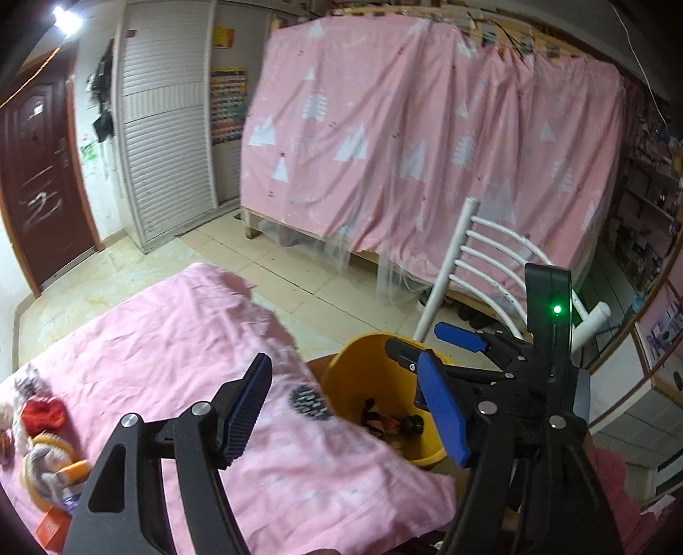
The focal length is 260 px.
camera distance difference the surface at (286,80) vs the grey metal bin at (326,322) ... Not in view
the pink curtain at (427,137) depth from viewpoint ... 103cm
nearest pick (the surface at (295,275), the pink-covered table at (171,342)) ... The pink-covered table at (171,342)
